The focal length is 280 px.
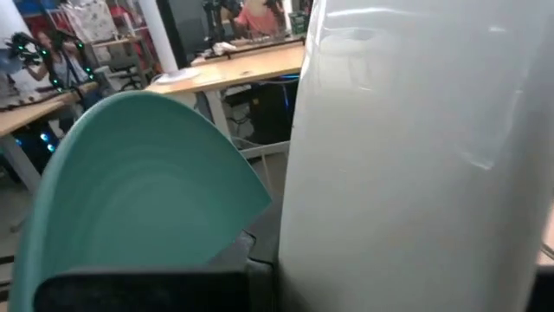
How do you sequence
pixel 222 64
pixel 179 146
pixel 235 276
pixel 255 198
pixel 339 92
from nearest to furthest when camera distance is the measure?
1. pixel 235 276
2. pixel 339 92
3. pixel 179 146
4. pixel 255 198
5. pixel 222 64

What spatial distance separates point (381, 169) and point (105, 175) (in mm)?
126

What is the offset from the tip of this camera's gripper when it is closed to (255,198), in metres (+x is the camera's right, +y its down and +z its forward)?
(-0.029, 0.013, 0.118)

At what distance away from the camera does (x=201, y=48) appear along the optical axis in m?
2.610

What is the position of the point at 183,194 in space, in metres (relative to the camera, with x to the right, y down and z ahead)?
(-0.060, 0.023, 0.177)

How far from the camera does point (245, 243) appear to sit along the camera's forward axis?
0.067 metres

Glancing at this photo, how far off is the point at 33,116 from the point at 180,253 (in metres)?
2.694

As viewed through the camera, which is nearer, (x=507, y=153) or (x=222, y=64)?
(x=507, y=153)

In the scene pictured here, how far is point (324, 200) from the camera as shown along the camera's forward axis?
61 millimetres

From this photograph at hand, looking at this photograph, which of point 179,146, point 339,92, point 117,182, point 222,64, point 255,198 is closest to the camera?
point 339,92

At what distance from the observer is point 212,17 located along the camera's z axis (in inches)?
96.41

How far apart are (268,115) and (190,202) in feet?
6.885

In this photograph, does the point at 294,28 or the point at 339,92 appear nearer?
the point at 339,92

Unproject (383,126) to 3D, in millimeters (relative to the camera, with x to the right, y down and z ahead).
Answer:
(20, -6, 55)

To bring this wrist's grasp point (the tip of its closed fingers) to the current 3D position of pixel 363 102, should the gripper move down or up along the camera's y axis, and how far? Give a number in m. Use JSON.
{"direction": "up", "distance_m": 0.031}

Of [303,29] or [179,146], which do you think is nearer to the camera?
[179,146]

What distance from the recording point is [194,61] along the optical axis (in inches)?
89.72

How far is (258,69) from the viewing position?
1.672 meters

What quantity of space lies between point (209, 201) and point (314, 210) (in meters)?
0.143

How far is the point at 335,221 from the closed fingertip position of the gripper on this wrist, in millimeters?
51

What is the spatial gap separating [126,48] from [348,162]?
593.5cm

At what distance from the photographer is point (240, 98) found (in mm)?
2105

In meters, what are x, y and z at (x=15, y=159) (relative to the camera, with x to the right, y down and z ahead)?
(-2.079, 0.002, 2.183)

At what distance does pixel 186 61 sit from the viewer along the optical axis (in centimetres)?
188.6

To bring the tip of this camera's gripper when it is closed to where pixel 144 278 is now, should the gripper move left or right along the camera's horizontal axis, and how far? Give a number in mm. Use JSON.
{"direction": "left", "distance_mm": 27}

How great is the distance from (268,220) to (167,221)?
0.103 meters

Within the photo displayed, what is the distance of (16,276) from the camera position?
8.1cm
